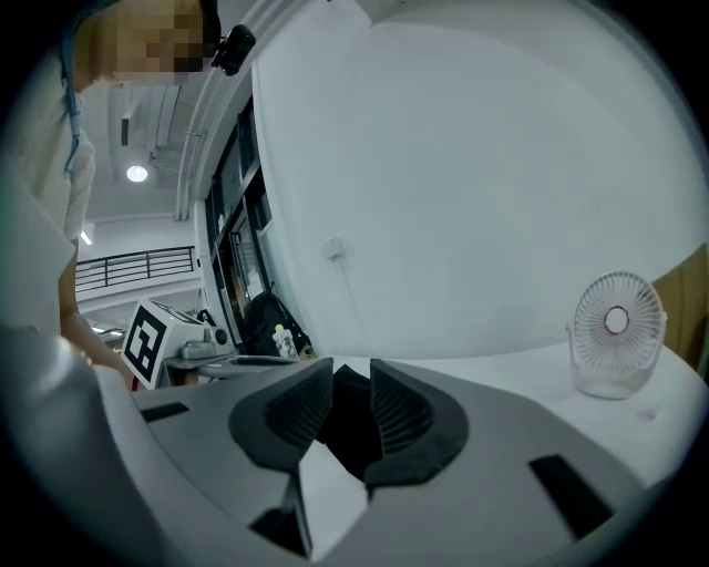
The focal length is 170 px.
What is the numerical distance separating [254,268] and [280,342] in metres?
1.758

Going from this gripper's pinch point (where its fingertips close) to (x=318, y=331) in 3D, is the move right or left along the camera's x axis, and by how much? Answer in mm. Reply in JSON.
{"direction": "left", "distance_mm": 181}

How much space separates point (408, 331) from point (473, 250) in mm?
361

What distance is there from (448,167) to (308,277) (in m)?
0.777

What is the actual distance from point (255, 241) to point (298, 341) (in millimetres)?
1451

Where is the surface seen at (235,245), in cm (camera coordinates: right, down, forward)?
(-186.2, -55.2, 232.2)

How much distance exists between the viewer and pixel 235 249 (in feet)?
7.581

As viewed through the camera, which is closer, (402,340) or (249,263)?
(402,340)

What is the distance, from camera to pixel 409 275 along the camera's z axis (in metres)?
0.567

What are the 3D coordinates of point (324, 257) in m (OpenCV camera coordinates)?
(-0.134, -0.106, 0.777)

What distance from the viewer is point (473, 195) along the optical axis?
1.320 ft

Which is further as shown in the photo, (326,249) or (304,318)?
(304,318)

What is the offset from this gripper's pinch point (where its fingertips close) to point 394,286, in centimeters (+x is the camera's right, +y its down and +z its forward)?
(16.4, -3.0, 50.0)

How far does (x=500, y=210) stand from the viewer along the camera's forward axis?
14.46 inches

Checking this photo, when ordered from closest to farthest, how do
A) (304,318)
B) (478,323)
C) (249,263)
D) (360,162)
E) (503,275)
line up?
(503,275)
(478,323)
(360,162)
(304,318)
(249,263)

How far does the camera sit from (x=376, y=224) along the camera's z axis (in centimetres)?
60.6

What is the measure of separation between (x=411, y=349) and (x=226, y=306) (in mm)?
4317

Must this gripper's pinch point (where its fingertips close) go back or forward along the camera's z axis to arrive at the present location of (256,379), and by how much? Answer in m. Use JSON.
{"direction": "back", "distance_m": 0.042}

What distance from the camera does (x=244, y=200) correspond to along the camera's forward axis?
1812mm

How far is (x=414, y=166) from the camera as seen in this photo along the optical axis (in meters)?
0.482

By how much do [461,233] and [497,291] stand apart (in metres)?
0.208

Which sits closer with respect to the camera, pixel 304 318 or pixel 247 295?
pixel 304 318

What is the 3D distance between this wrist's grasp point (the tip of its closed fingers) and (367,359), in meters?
0.625

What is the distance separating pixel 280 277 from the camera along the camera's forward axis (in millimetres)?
1704

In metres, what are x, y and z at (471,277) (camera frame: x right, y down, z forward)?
(0.361, -0.008, 0.447)

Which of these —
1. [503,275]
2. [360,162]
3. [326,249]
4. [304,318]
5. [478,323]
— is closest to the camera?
[503,275]

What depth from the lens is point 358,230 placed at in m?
0.657
